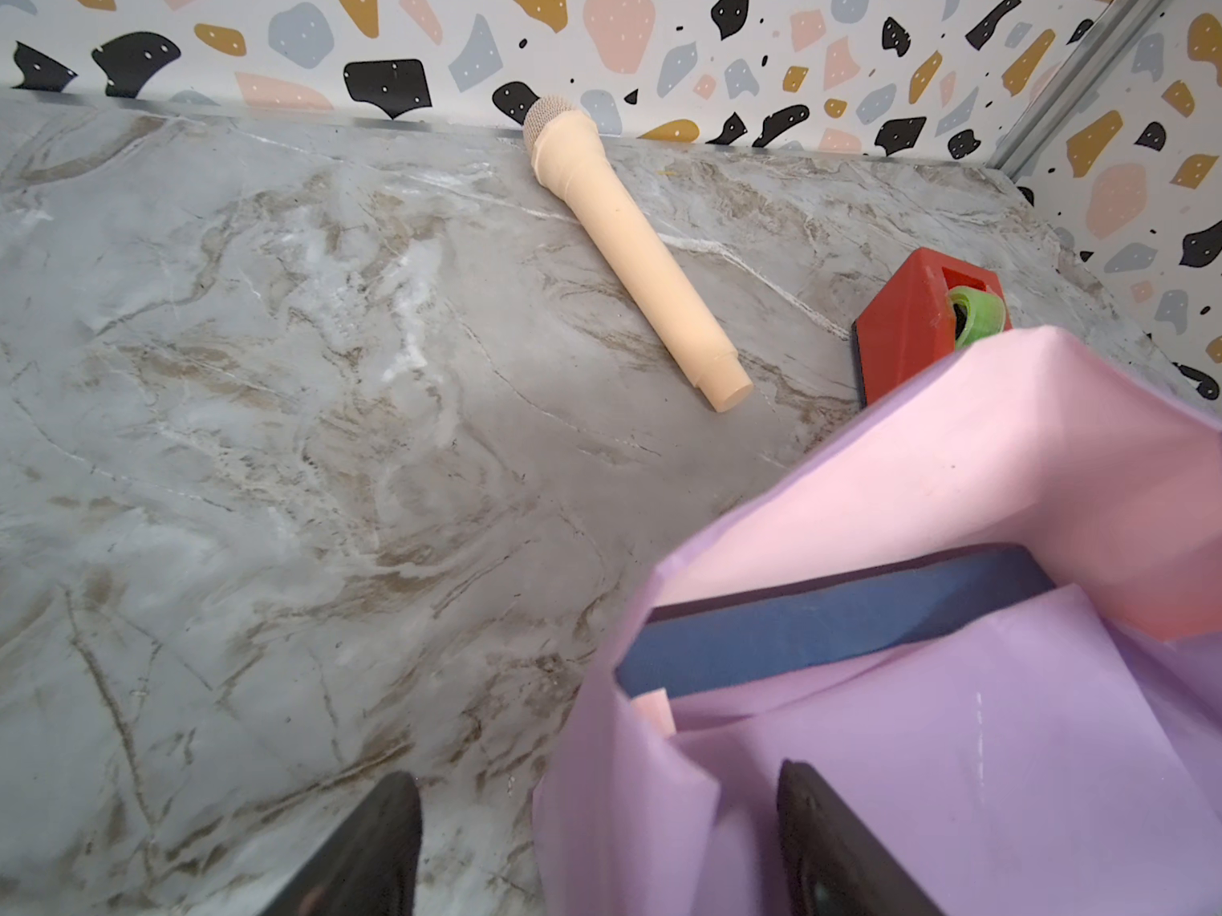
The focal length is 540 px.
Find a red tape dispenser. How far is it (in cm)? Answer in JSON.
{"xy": [905, 330], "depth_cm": 32.7}
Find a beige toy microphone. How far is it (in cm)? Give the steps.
Location: (634, 256)
Edge pixels: (536, 102), (726, 410)
Size in the image = sqrt((726 - 536)**2 + (410 - 102)**2) = 362 px
Actual size ~ 23.1 cm
Depth = focal length * actual size / size in the image = 540 * 23.1 / 362 = 34.5 cm
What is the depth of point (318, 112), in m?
0.385
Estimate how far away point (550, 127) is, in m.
0.343
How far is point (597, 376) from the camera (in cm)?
31.3
